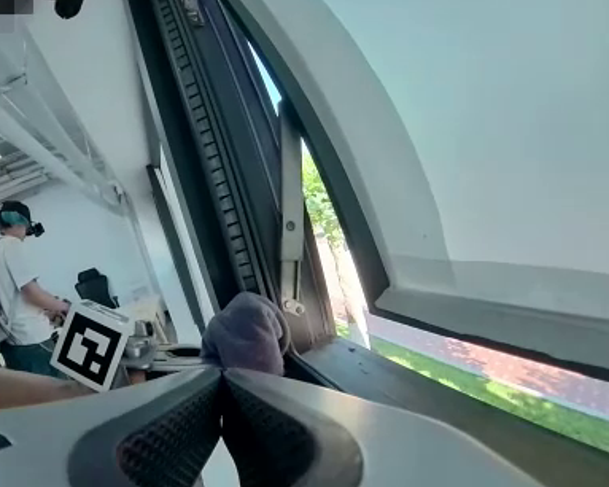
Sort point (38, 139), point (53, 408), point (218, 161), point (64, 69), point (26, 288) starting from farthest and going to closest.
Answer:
point (38, 139), point (26, 288), point (64, 69), point (218, 161), point (53, 408)

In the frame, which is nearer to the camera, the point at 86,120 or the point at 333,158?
the point at 333,158

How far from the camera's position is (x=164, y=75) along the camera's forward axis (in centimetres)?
22.7

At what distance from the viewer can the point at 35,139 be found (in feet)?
2.68

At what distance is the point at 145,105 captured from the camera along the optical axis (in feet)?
2.89

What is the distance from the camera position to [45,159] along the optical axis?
1031mm

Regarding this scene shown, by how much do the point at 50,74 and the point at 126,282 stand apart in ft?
10.04

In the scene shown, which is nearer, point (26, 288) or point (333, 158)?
point (333, 158)

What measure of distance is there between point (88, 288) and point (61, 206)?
127.4 centimetres

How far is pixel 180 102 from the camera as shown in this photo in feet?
0.77

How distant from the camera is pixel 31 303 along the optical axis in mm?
578

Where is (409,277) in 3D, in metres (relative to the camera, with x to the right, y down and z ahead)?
(0.134, 0.041, 0.309)

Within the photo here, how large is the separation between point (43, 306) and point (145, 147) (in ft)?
3.78

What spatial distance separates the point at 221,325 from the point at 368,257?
203 millimetres

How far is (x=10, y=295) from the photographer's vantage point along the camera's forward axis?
0.50m

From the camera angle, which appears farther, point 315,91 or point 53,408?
point 315,91

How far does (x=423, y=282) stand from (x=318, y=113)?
0.781 ft

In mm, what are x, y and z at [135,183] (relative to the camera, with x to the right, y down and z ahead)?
(-1533, -597, 1845)

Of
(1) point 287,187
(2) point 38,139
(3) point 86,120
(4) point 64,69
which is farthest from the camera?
(2) point 38,139

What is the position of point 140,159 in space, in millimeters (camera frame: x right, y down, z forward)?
(-1151, -644, 1432)

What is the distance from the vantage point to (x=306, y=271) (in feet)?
1.00

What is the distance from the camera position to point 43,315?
63.5 centimetres

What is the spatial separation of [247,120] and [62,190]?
379.1cm
